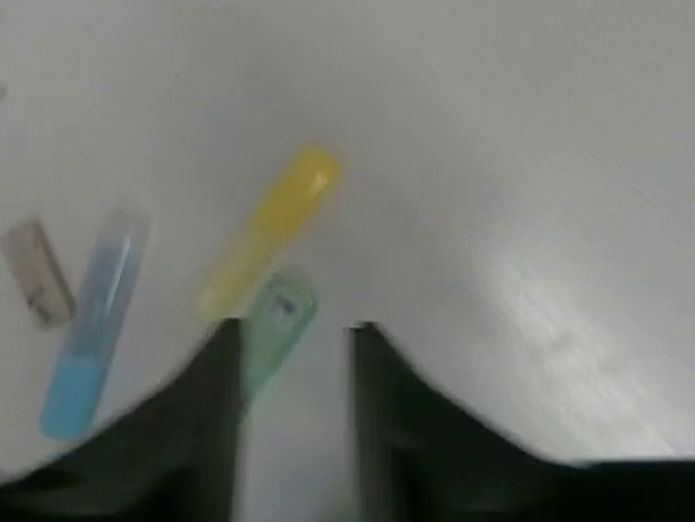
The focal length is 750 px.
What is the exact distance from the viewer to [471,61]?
1.174 ft

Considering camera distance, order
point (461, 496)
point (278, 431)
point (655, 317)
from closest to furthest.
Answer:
point (461, 496)
point (655, 317)
point (278, 431)

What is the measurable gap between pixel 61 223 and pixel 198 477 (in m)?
0.33

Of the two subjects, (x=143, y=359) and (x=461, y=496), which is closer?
(x=461, y=496)

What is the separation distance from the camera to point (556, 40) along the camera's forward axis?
1.157ft

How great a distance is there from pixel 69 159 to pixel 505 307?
235mm

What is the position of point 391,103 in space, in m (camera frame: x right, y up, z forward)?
(0.021, 0.077, 0.363)

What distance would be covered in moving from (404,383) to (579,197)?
26.7 centimetres

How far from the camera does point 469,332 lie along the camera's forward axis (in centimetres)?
36.2

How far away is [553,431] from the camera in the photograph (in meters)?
0.36

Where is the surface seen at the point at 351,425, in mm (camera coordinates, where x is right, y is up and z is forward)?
(2, -80, 371)

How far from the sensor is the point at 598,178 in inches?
13.87

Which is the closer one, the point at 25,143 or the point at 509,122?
the point at 509,122

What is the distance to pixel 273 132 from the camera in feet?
1.22

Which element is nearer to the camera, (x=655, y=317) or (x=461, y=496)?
(x=461, y=496)

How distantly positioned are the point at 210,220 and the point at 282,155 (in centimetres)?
4.9

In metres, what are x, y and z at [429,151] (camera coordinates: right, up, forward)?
(0.039, 0.053, 0.362)

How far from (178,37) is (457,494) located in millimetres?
351

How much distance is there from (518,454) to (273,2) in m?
0.33

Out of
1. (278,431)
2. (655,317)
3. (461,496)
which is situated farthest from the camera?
(278,431)

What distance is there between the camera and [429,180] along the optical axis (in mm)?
362

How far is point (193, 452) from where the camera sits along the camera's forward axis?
0.08 metres

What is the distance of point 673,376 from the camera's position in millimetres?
351
